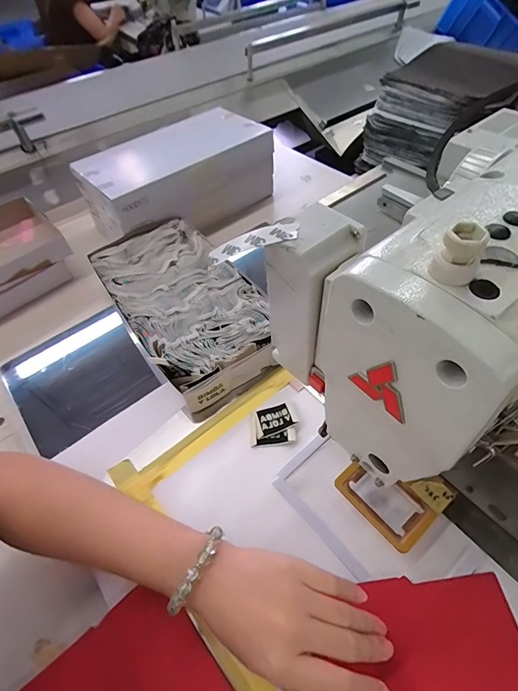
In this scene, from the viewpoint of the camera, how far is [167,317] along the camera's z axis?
0.48 meters

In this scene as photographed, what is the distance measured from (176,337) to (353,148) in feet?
3.50

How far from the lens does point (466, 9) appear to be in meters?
1.50

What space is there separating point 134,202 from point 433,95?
669mm

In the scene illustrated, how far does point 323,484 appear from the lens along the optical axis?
36.7cm

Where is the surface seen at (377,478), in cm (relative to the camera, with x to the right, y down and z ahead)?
(9.1, 10.2, 28.9)

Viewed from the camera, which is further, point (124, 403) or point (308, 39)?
point (308, 39)

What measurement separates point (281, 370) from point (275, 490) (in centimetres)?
14.3

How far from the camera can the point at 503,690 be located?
0.27 m

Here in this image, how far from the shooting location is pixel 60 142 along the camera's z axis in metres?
1.01

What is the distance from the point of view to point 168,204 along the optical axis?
0.60m

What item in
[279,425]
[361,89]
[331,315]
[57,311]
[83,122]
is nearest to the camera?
[331,315]

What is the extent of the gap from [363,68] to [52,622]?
1998mm

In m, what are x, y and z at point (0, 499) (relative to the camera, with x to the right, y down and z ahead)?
(-0.196, 0.117, 0.286)

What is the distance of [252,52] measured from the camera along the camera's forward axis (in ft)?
4.08

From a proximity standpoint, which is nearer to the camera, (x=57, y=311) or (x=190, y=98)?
(x=57, y=311)

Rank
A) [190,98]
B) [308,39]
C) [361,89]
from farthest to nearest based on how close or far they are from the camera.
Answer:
[361,89], [308,39], [190,98]

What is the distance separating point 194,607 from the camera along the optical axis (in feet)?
0.88

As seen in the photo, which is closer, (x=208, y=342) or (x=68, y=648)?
(x=68, y=648)

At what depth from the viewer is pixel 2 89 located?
131.5 cm

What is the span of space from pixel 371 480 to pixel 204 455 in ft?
0.56

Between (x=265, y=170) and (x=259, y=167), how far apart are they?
1.8cm

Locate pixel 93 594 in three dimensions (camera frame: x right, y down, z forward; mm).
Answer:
(-151, 227, 346)
